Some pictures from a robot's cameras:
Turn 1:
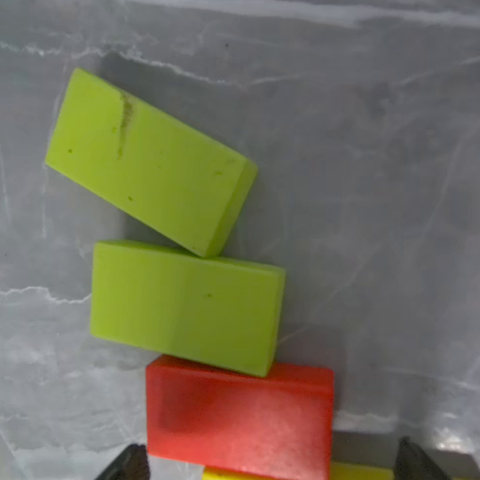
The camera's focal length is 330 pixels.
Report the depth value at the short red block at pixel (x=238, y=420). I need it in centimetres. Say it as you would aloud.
ten centimetres

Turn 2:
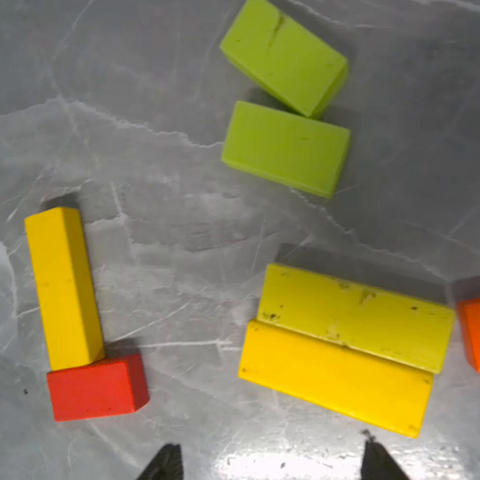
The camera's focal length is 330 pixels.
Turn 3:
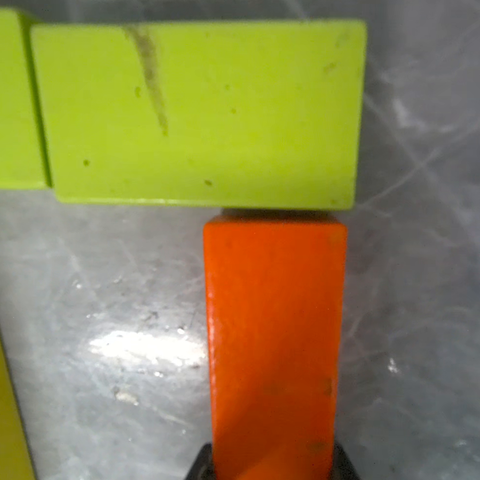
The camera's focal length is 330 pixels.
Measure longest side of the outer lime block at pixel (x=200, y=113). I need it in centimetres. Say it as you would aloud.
six centimetres

